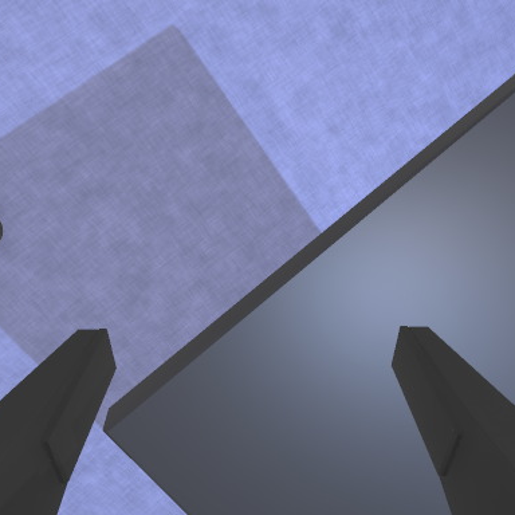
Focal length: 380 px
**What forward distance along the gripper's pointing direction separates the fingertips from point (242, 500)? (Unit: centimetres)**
6.0 centimetres

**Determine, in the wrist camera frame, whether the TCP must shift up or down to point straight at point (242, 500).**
down

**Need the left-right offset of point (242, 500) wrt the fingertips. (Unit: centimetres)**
1.0 centimetres to the left

